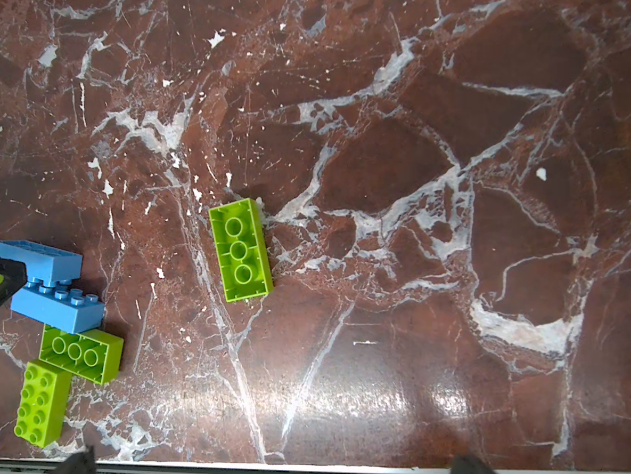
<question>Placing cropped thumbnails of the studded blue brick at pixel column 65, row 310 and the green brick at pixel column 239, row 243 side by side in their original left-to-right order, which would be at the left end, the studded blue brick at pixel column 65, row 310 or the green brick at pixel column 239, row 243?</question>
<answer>The studded blue brick</answer>
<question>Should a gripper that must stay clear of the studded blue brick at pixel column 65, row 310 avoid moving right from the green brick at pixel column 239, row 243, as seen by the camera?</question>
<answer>No</answer>
